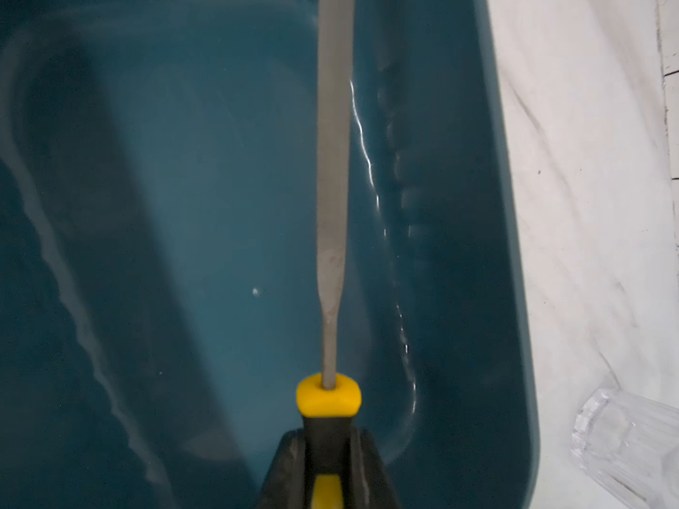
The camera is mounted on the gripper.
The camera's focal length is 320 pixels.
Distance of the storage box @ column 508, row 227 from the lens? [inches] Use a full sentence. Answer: From the lens, the storage box @ column 508, row 227 is about 4in away.
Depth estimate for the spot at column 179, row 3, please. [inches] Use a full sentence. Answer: The range from the camera to the spot at column 179, row 3 is 5in.
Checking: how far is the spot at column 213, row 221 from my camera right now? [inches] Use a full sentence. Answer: The camera sees the spot at column 213, row 221 at a depth of 5in.
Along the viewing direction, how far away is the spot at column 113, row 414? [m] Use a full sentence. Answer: The spot at column 113, row 414 appears at a camera distance of 0.12m.
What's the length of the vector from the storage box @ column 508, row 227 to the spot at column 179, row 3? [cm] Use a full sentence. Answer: The 3D distance between the storage box @ column 508, row 227 and the spot at column 179, row 3 comes to 14cm.
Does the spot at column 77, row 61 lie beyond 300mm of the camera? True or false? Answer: false
